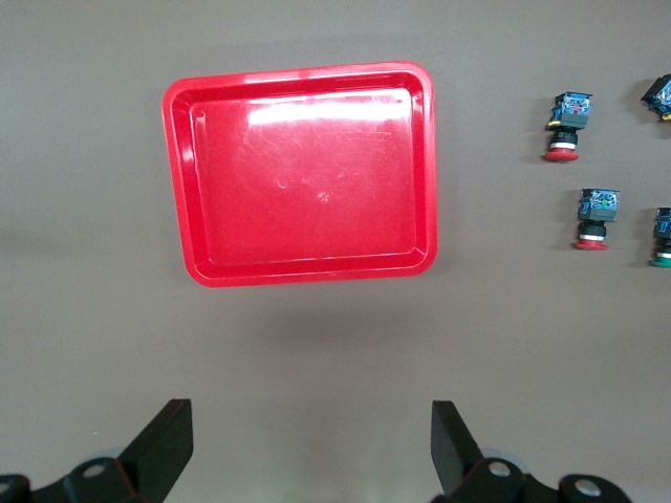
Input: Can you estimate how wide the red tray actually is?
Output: 33.1cm, roughly.
